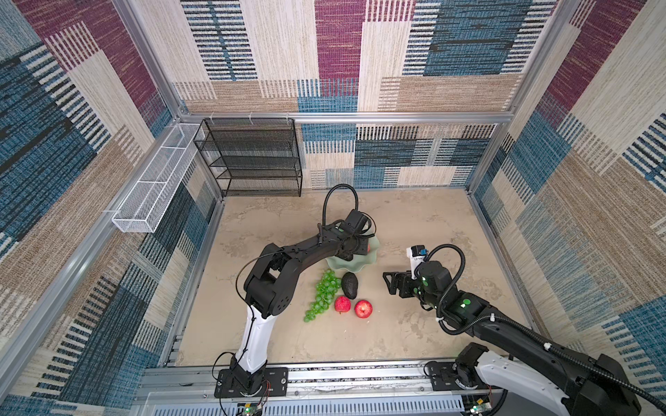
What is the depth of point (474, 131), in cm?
104.9
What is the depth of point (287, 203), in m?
1.193
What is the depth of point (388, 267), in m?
0.969
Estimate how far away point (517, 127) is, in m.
0.962
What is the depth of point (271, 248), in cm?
56.4
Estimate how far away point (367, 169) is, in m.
1.195
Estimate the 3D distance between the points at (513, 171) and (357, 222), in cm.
66.1
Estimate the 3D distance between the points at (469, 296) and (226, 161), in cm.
101.4
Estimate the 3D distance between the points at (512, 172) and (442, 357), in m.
0.708
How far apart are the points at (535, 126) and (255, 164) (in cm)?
104.5
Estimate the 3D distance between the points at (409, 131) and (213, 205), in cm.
93.6
